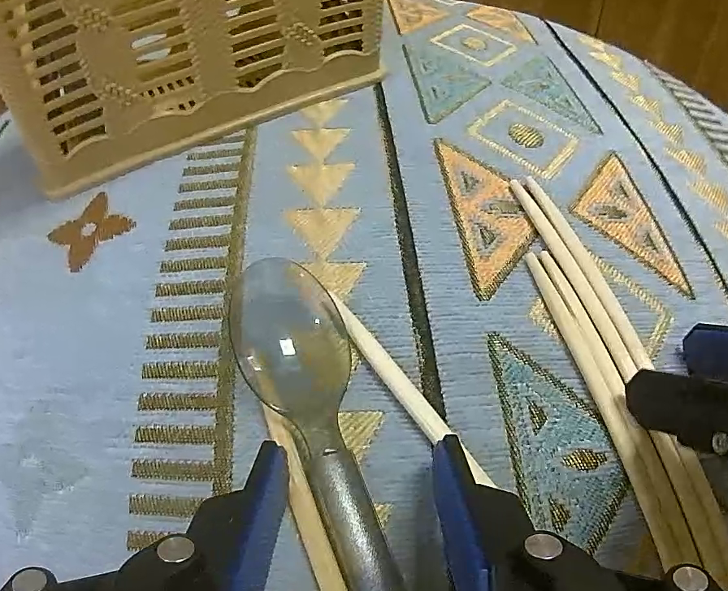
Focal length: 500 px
Question: Say which is nearer to the lens: the spot at (426, 2) or the blue patterned tablecloth located at (37, 362).
A) the blue patterned tablecloth located at (37, 362) B) the spot at (426, 2)
Answer: A

Question: From this vantage point, how far off is the spot at (260, 383)?
A) 14.4 cm B) 25.4 cm C) 4.6 cm D) 8.1 cm
Answer: A

Question: Compute the norm of the vector from the spot at (589, 174) to the blue patterned tablecloth located at (37, 362).
A) 12.4 cm B) 46.4 cm C) 24.0 cm D) 6.4 cm
Answer: C

Question: What's the camera's distance to the spot at (517, 247)?
A) 10.4 cm B) 17.9 cm
Answer: B

